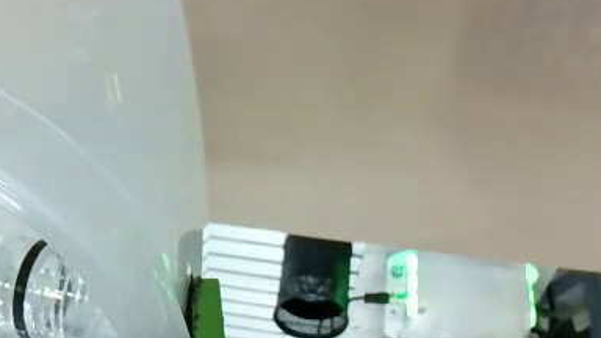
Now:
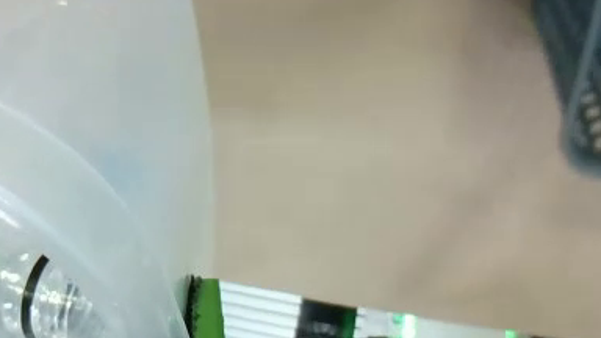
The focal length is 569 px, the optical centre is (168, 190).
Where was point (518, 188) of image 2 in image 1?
[558, 61]
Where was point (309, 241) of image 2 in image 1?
[295, 151]
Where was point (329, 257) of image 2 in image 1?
[322, 172]
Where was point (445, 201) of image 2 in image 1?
[469, 81]
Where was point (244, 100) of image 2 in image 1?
out of view
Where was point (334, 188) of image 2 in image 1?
[325, 70]
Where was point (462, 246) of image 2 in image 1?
[491, 146]
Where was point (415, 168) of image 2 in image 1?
[429, 34]
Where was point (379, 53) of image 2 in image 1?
out of view
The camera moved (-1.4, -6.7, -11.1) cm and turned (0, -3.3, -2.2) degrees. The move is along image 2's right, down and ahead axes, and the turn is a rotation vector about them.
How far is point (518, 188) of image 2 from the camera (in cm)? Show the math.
Same point in image 1: (558, 61)
Lens distortion: too large to triangulate
Depth by eye ≈ 37.6 cm
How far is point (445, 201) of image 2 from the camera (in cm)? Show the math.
Same point in image 1: (469, 81)
Lens distortion: too large to triangulate
Depth by eye ≈ 40.7 cm
